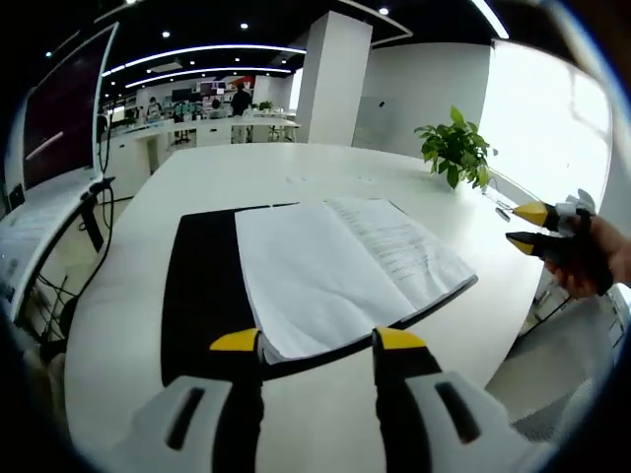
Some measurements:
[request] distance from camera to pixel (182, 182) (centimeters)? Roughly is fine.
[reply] Depth: 48 centimeters.
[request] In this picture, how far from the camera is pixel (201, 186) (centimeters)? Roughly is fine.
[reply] Its depth is about 46 centimeters.
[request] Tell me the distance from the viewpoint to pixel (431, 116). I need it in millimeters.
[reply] Looks like 2194 millimeters.
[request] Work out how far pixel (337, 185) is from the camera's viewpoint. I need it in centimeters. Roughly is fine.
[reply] The depth is 56 centimeters.
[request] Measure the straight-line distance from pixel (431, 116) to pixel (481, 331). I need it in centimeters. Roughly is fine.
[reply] Close to 298 centimeters.
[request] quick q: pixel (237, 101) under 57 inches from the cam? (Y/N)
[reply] N
